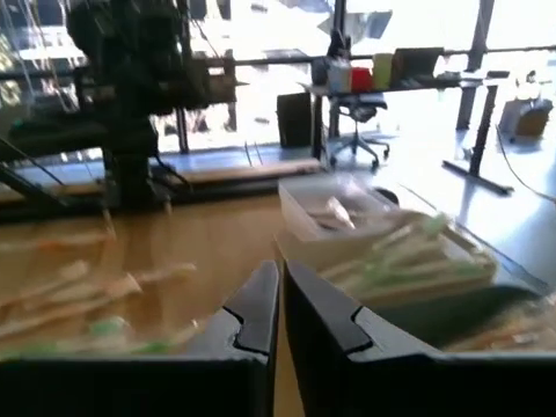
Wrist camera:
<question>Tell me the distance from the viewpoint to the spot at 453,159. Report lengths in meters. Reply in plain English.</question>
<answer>In camera coordinates, the spot at 453,159 has a depth of 3.41 m.</answer>
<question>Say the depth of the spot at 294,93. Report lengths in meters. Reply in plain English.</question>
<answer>The camera is separated from the spot at 294,93 by 3.46 m.</answer>
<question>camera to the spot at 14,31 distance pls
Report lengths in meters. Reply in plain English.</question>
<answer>The spot at 14,31 lies at roughly 2.99 m from the camera.</answer>
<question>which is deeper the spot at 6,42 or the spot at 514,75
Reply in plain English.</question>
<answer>Looking at the spot at 6,42 and the spot at 514,75, the one further back is the spot at 6,42.</answer>
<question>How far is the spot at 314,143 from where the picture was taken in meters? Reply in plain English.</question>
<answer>The image puts the spot at 314,143 at a depth of 2.79 m.</answer>
